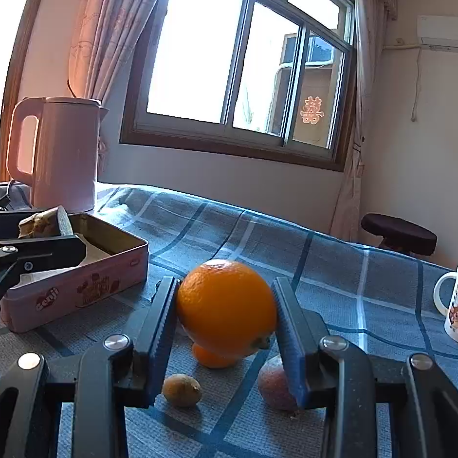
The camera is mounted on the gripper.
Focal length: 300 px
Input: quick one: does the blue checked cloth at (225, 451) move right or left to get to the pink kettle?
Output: left
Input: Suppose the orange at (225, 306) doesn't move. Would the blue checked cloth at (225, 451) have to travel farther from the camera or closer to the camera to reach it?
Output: closer
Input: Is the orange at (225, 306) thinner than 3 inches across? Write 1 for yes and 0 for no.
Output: 1
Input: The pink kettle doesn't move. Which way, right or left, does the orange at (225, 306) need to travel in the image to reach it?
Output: left
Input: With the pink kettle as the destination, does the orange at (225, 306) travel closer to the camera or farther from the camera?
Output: farther
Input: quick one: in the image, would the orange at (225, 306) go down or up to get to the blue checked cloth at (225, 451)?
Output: down
